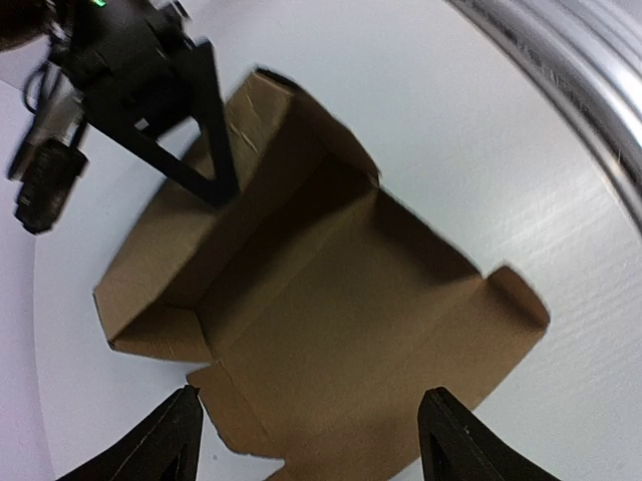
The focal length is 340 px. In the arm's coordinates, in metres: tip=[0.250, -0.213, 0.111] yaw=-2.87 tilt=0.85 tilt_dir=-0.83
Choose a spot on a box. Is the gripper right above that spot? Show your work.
Box: at (331, 311)
Spot straight below the gripper: (397, 371)
Gap right in the image ~ -0.042 m
Gap up in the image ~ 0.040 m
Image right, in the arm's axes = (cos(yaw), sin(yaw)) = (cos(-2.87), sin(-2.87)) = (-0.963, -0.268)
Image up, in the arm's axes = (-sin(yaw), cos(yaw)) = (0.268, -0.963)
Move = gap right * image right + gap up * image up = -0.042 * (-0.963, -0.268) + 0.040 * (0.268, -0.963) = (0.051, -0.027) m
Target = tip + move = (0.250, -0.213) + (0.051, -0.027) = (0.301, -0.240) m
Distance to move = sqrt(0.051**2 + (-0.027)**2) = 0.058 m
Lined up (within 0.02 m)? 0.058 >= 0.02, so no
